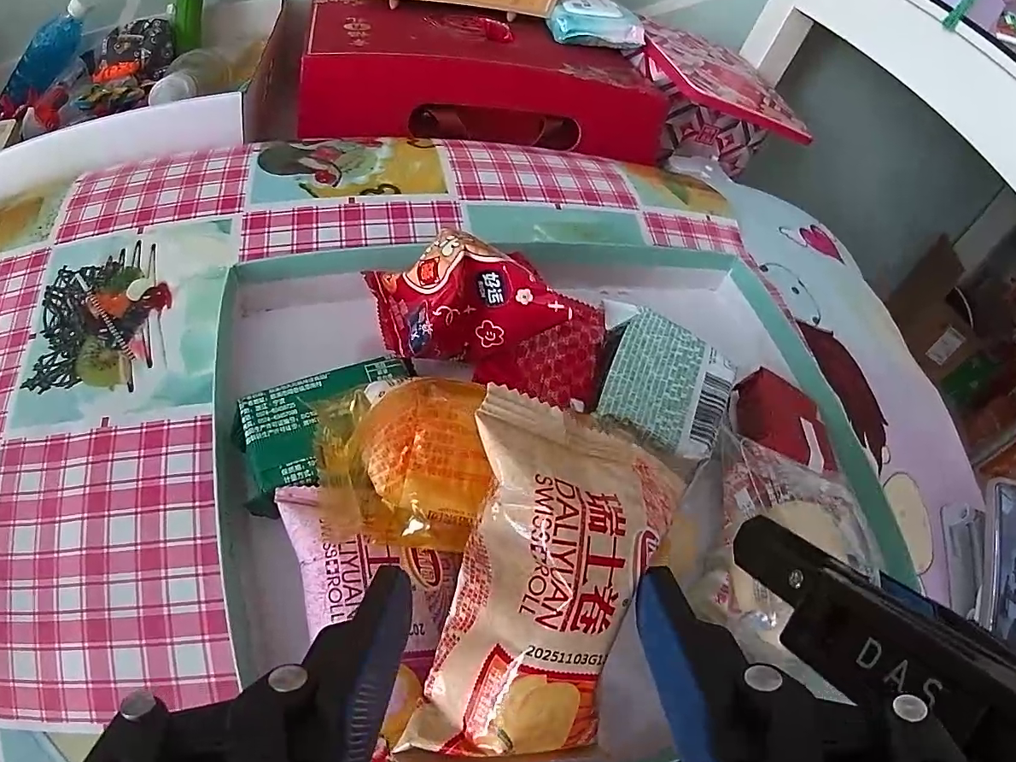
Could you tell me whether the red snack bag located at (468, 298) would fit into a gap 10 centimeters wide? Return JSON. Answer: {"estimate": true}
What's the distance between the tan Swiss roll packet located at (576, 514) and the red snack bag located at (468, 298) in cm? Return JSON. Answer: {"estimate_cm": 11.5}
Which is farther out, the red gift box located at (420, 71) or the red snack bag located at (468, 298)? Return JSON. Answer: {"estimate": "red gift box"}
